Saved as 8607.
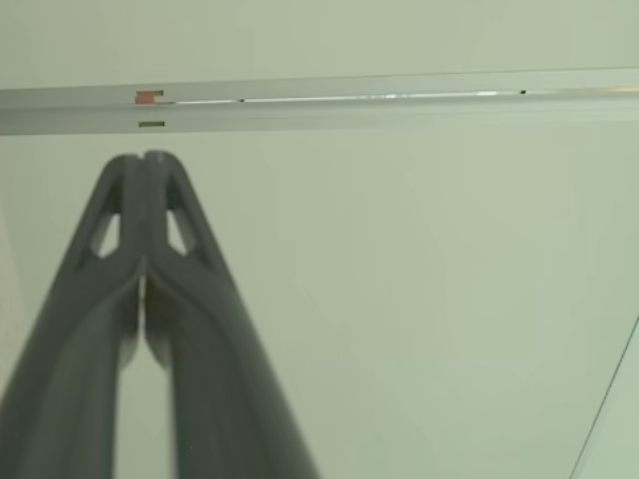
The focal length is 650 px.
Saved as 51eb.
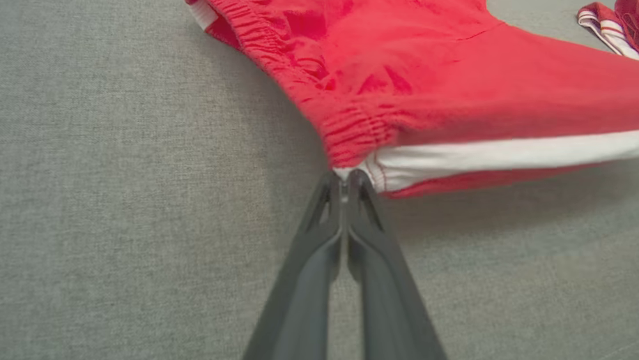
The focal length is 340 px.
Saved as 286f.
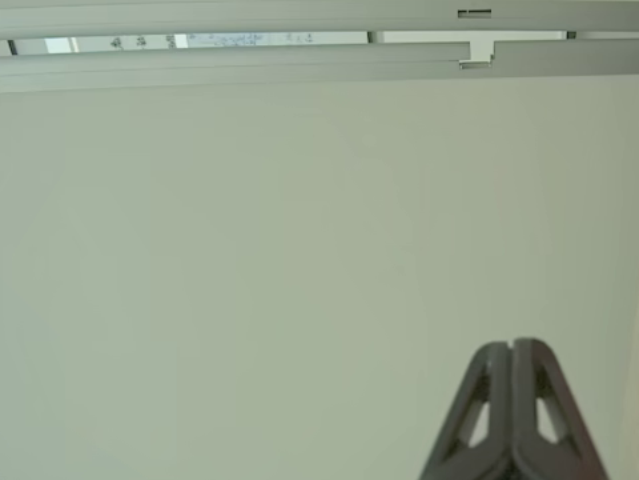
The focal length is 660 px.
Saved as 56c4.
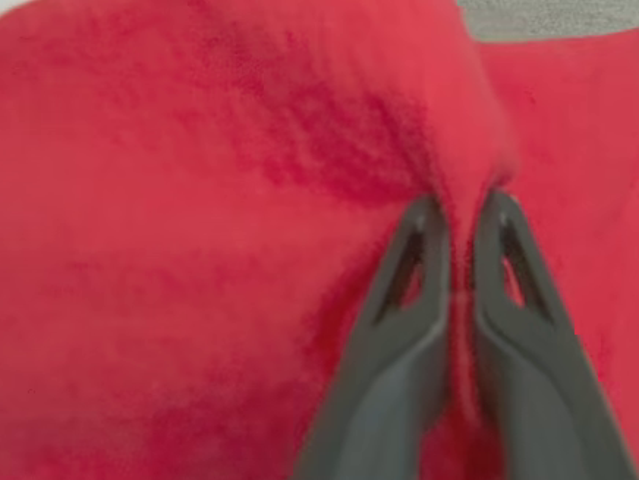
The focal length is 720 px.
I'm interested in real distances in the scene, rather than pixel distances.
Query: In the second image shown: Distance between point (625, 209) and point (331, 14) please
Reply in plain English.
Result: My estimate is 25 centimeters.
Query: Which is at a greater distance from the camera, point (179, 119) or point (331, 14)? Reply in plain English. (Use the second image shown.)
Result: It would be point (331, 14).
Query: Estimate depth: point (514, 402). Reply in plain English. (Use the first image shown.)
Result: Its depth is about 111 centimeters.
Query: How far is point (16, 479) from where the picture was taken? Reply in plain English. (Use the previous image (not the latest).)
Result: 108 centimeters.
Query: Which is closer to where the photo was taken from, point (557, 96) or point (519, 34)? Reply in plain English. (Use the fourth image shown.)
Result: That's point (557, 96).
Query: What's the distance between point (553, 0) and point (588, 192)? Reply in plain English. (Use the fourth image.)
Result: I'd say 10 centimeters.
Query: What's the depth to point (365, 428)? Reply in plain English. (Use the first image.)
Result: Around 110 centimeters.
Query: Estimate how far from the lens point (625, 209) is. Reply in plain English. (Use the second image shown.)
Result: About 23 centimeters.
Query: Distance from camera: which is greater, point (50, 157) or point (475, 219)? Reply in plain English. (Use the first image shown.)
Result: Point (475, 219) is further.
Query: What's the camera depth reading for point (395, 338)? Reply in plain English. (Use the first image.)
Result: About 100 centimeters.
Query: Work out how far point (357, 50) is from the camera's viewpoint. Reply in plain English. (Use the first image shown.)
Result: Roughly 76 centimeters from the viewpoint.
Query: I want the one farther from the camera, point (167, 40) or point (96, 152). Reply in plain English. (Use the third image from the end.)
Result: That's point (167, 40).
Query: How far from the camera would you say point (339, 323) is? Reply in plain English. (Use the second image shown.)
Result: 16 centimeters.
